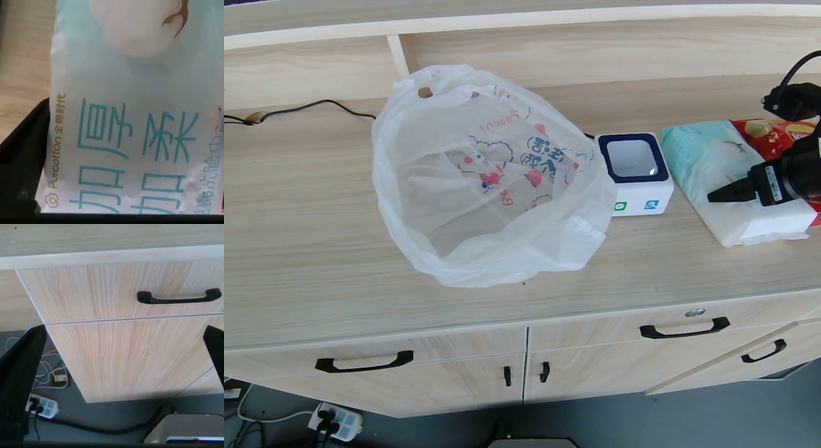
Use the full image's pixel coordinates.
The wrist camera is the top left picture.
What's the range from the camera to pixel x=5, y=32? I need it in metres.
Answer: 0.153 m.
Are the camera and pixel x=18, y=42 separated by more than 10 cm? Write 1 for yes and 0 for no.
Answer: 1
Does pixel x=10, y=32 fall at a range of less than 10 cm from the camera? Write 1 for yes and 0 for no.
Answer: 0
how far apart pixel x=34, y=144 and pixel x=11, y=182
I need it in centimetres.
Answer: 2.0 cm.
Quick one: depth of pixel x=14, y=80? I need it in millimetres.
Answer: 158 mm.
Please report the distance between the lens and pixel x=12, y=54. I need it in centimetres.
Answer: 15.5 cm.
